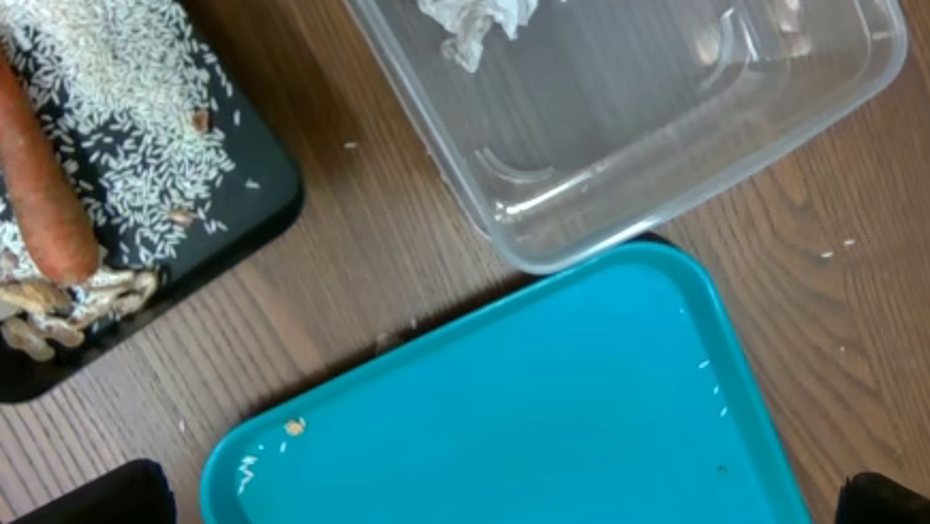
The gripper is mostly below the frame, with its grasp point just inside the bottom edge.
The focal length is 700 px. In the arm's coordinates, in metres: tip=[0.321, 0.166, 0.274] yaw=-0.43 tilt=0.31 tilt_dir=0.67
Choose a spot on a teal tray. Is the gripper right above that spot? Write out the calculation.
Teal tray: pixel (531, 480)
Where the gripper would land: (429, 226)
Error right in the image ≈ 0.058 m
Error up in the image ≈ -0.147 m
Image right, in the arm's axes = (cos(yaw), sin(yaw)) = (cos(-0.43), sin(-0.43)) = (0.909, -0.417)
Image up, in the arm's axes = (-sin(yaw), cos(yaw)) = (0.417, 0.909)
Move = error right · image right + error up · image up = 0.058 · (0.909, -0.417) + (-0.147) · (0.417, 0.909) = (-0.009, -0.158) m
New position = tip + move = (0.321, 0.166) + (-0.009, -0.158) = (0.312, 0.008) m
Length of the move = √((-0.009)² + (-0.158)²) = 0.158 m
Lined up (within 0.02 m)? 0.158 ≥ 0.02, so no
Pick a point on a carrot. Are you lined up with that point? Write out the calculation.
Carrot: pixel (50, 217)
Where the gripper would land: (429, 226)
Error right in the image ≈ -0.172 m
Error up in the image ≈ 0.009 m
Image right, in the arm's axes = (cos(yaw), sin(yaw)) = (cos(-0.43), sin(-0.43)) = (0.909, -0.417)
Image up, in the arm's axes = (-sin(yaw), cos(yaw)) = (0.417, 0.909)
Move = error right · image right + error up · image up = -0.172 · (0.909, -0.417) + 0.009 · (0.417, 0.909) = (-0.153, 0.080) m
New position = tip + move = (0.321, 0.166) + (-0.153, 0.080) = (0.168, 0.246) m
Length of the move = √((-0.153)² + 0.080²) = 0.173 m
Lined up (within 0.02 m)? 0.173 ≥ 0.02, so no
